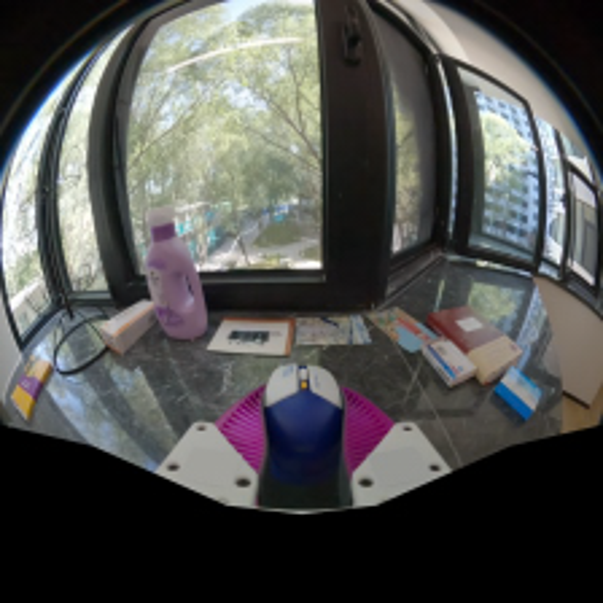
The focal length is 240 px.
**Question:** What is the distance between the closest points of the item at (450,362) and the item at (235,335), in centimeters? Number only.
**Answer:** 25.1

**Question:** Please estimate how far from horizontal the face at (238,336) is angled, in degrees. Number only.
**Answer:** 1

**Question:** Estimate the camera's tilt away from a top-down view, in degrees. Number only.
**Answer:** 62

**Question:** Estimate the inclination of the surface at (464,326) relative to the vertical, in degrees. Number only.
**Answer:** 89

